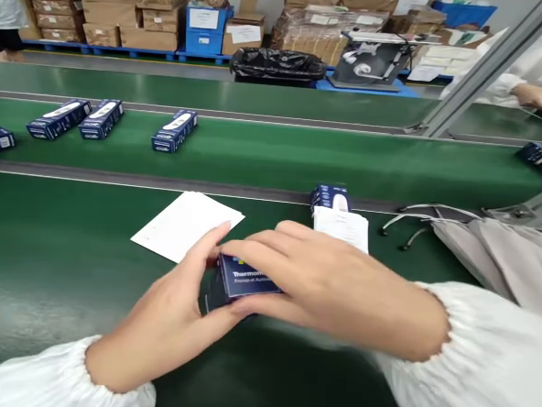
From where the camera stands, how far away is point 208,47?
9.189ft

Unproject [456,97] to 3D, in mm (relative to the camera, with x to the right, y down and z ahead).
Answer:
(437, -339, 744)

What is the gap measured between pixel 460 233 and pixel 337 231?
20.2 cm

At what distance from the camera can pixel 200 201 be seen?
489 mm

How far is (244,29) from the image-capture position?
9.072ft

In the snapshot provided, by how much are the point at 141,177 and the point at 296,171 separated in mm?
340

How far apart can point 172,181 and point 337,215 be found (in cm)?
28.5

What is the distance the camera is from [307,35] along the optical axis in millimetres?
2901

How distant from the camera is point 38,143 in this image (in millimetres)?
522

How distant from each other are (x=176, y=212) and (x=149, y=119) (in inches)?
14.93

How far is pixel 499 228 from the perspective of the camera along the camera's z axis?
0.51 metres

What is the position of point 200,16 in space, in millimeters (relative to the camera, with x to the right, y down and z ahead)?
(-684, -2558, 2519)

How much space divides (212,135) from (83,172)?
0.970 feet

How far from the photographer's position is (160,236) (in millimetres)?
431

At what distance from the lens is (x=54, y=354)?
21.7 cm

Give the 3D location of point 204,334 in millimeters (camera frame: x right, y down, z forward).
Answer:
(-51, 126, 236)

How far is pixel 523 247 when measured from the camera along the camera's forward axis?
503 mm
